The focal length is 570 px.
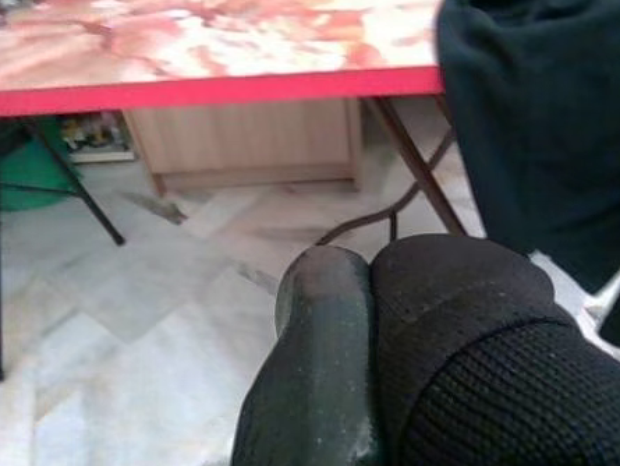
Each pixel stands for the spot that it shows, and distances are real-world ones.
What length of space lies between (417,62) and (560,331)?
11.33 inches

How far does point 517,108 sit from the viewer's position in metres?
0.30

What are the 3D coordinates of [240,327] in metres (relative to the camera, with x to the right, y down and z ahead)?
(-0.139, 0.191, 1.145)

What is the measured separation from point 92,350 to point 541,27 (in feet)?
3.52

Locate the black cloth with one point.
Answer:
(516, 417)

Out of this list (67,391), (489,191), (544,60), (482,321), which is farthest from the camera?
(67,391)

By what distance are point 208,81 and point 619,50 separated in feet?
0.78

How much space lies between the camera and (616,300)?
386mm

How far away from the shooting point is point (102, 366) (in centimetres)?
110.7

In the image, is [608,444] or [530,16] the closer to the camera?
[608,444]

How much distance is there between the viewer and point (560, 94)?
29.5cm

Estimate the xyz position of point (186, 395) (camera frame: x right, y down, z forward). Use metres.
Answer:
(-0.224, 0.295, 1.031)

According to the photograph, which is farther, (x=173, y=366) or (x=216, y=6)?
(x=173, y=366)

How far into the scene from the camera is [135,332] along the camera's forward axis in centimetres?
116.7

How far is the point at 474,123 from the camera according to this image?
1.061 ft

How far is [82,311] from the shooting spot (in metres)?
1.24

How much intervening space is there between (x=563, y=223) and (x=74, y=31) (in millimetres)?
412

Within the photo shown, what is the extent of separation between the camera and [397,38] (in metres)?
0.37
